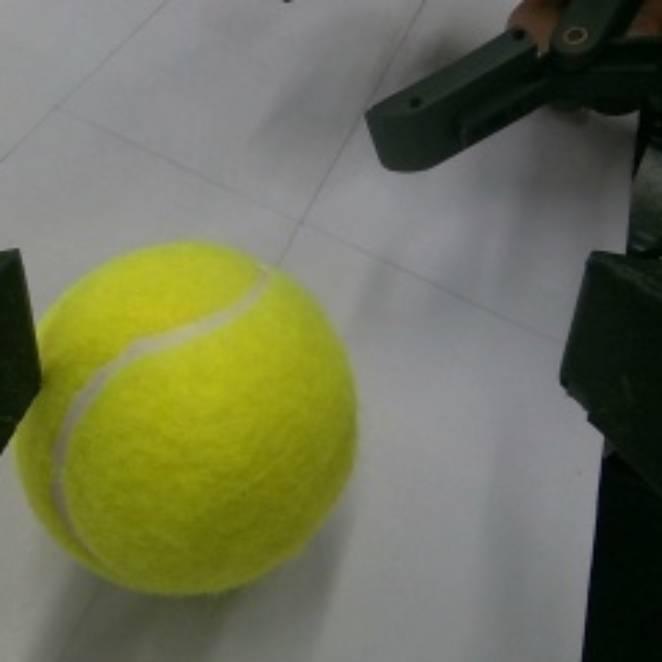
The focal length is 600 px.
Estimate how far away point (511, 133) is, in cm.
24.4
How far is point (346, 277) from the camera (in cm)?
19.0
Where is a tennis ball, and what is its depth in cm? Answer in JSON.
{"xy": [186, 431], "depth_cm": 9.0}
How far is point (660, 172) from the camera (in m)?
1.49
